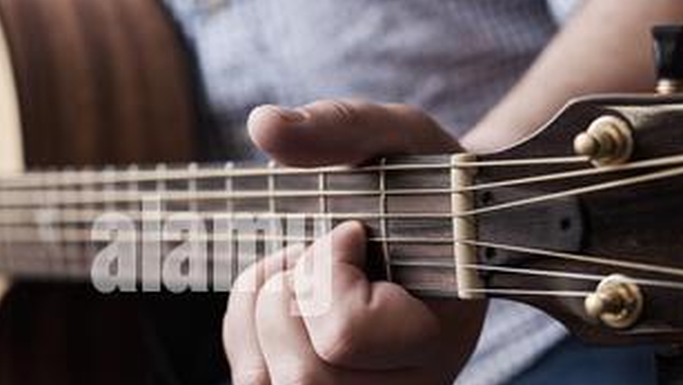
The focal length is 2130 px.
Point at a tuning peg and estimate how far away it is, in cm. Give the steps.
Position in the image: (672, 56)
Edge pixels: (672, 25), (672, 92)
Span in pixels = 92 − 25 = 67 px
Physical span ≈ 2.0 cm
Depth = focal length × physical span / span in pixels = 2130 × 2.0 / 67 = 63.6 cm
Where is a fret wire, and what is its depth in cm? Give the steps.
Position in the image: (385, 223)
Edge pixels: (381, 168), (390, 281)
Span in pixels = √((390 − 381)² + (281 − 168)²) = 113 px
Physical span ≈ 3.8 cm
Depth = focal length × physical span / span in pixels = 2130 × 3.8 / 113 = 71.6 cm
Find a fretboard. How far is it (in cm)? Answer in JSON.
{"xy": [187, 219], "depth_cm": 79.8}
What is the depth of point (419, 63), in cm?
85.5
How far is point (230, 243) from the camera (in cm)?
77.9
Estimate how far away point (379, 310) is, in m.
0.699
